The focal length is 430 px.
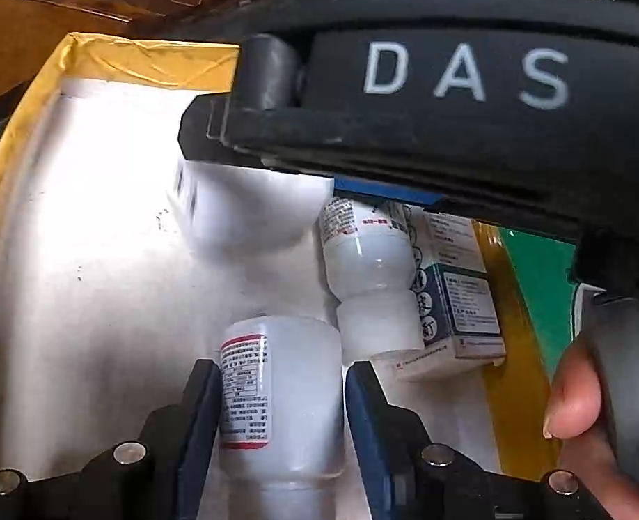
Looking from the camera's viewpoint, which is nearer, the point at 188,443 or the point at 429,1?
the point at 429,1

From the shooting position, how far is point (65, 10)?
20.05 inches

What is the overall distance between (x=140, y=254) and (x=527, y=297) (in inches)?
9.22

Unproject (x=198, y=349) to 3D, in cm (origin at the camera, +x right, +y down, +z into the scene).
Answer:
(-3.5, 2.6, 11.9)

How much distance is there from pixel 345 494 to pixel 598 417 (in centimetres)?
9.0

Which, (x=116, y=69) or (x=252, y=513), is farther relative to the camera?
(x=116, y=69)

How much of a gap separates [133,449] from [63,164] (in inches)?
3.78

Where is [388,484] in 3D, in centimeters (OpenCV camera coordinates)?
(1.4, 4.1, 7.1)

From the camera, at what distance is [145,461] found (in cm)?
7.0

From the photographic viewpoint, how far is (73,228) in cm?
11.3

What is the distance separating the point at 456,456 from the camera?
76 millimetres

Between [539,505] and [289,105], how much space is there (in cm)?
8.1

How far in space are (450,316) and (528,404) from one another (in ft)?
0.169

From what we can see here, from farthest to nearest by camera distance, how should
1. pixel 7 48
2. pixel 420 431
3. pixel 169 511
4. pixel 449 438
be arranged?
pixel 7 48 → pixel 449 438 → pixel 420 431 → pixel 169 511

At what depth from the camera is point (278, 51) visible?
45 millimetres

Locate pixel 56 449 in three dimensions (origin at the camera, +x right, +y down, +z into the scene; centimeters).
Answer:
(-6.7, 4.9, 8.7)

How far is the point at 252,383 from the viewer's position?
0.325 ft

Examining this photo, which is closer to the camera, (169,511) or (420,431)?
(169,511)

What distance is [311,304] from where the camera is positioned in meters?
0.150

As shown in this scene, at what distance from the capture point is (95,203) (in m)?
0.120

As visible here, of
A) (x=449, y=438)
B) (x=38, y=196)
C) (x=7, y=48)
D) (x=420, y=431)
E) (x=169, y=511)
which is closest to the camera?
(x=169, y=511)

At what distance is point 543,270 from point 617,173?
0.971 feet

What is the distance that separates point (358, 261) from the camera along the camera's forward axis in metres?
0.144
